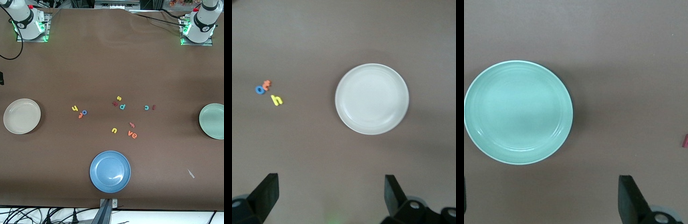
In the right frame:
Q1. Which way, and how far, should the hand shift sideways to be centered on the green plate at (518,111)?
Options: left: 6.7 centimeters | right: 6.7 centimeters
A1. left: 6.7 centimeters

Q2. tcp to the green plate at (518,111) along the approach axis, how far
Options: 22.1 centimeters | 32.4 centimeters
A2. 32.4 centimeters

